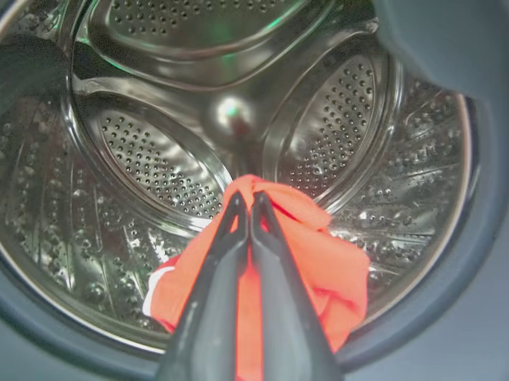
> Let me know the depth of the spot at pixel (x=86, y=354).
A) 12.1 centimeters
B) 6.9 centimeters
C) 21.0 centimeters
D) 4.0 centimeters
C
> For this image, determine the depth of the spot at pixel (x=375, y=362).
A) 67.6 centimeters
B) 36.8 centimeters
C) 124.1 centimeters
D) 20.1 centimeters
D
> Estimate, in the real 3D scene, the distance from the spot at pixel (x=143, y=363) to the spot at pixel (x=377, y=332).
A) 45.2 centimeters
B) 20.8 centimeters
B
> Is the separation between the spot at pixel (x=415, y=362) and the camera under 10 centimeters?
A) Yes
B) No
B
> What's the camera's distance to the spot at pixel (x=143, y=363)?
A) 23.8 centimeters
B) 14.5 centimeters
A
